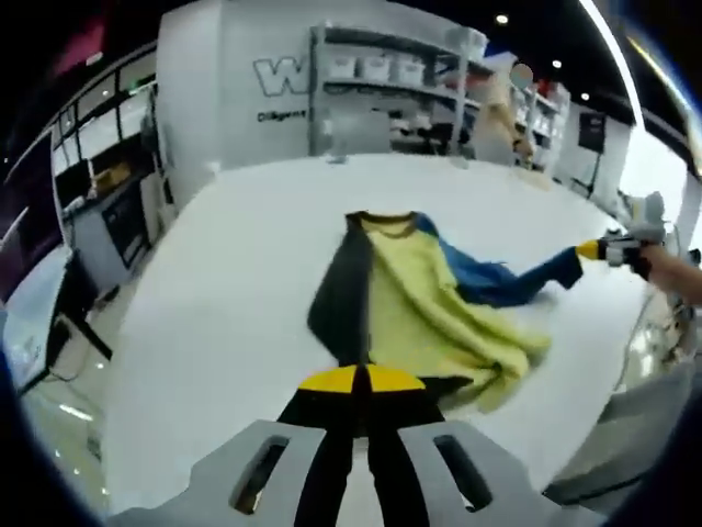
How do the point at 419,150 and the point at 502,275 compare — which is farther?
the point at 419,150

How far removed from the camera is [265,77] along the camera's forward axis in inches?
68.45

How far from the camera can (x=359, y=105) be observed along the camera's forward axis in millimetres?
2253

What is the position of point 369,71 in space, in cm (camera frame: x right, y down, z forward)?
(11.9, -177.1, 161.2)

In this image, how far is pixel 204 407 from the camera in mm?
176

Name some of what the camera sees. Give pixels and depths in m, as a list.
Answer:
- dark grey panel (340,294): 0.301 m
- white table (219,275): 0.341 m
- stretched blue panel (499,280): 0.318 m

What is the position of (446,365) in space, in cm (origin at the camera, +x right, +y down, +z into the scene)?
(10.2, 11.3, 23.2)

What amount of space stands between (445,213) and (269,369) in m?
0.51

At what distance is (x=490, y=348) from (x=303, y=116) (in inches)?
106.30

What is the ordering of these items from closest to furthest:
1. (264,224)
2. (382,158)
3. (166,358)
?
(166,358)
(264,224)
(382,158)

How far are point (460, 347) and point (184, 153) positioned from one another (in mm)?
2639

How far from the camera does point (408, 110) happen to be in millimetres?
2429

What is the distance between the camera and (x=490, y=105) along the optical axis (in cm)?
112.0

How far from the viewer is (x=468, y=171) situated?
3.103 ft

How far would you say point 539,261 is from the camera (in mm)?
407

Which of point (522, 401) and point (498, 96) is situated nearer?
point (522, 401)

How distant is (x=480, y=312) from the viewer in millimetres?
254

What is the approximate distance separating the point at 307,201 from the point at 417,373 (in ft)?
1.56
